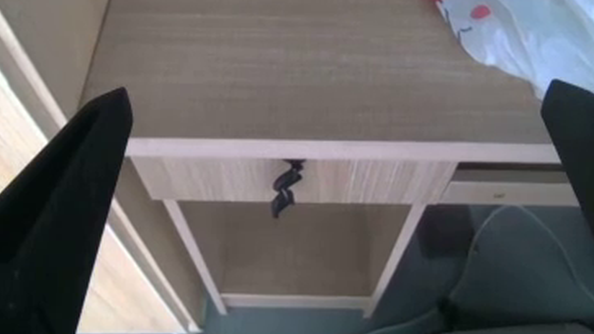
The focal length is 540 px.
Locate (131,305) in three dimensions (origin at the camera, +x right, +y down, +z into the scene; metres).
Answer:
(-0.236, 0.196, 0.783)

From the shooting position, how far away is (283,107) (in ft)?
1.403

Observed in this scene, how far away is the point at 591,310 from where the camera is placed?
3.423ft

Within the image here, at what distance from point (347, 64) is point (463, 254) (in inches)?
29.44

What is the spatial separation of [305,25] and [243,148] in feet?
0.425

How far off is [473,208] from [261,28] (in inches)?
31.92

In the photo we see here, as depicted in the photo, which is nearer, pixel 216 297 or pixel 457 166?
pixel 457 166

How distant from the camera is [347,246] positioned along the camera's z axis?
3.259 feet

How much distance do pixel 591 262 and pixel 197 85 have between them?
0.956 meters

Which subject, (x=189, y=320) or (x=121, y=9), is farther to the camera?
(x=189, y=320)

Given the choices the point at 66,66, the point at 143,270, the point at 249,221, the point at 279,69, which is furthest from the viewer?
the point at 249,221

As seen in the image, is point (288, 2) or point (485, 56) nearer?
point (485, 56)

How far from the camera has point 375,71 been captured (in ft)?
1.468

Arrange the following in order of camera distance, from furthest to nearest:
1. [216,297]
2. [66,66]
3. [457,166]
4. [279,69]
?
[216,297] > [457,166] > [279,69] > [66,66]

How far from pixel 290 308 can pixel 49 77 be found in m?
0.759

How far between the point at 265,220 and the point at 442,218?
37.4cm

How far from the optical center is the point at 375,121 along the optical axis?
16.64 inches

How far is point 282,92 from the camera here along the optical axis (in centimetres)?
43.5

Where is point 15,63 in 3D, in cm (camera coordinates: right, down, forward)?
(-17.8, -6.5, 33.6)

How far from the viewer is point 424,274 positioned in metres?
1.074

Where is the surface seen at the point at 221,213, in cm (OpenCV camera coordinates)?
(-13.5, 8.3, 96.9)

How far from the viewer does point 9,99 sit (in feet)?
1.130

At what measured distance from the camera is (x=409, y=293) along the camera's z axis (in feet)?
3.465
